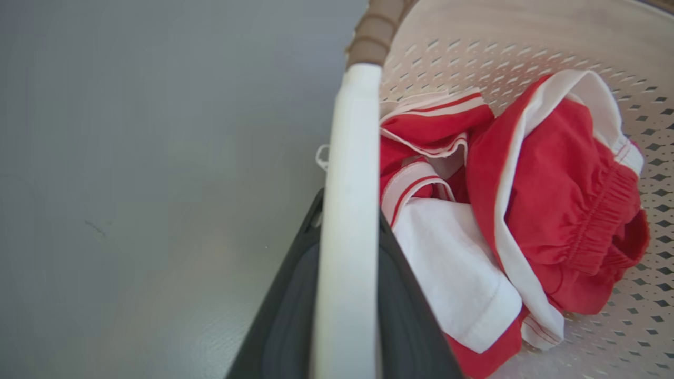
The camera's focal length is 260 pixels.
Find the distance between the point at <492, 286> and the camera.
A: 12.7 cm
B: 18.4 cm
A
Measure the straight-line distance from the point at <492, 286> to the point at <86, 241>.
A: 28.9 cm
B: 7.2 cm
C: 14.4 cm
A
Work out how far the point at <127, 350> is from the camera's viewpoint.
A: 27.8 cm
B: 39.3 cm
C: 19.6 cm
C
The point at <86, 241> is less than 30 cm from camera, true?
A: Yes
B: No
A
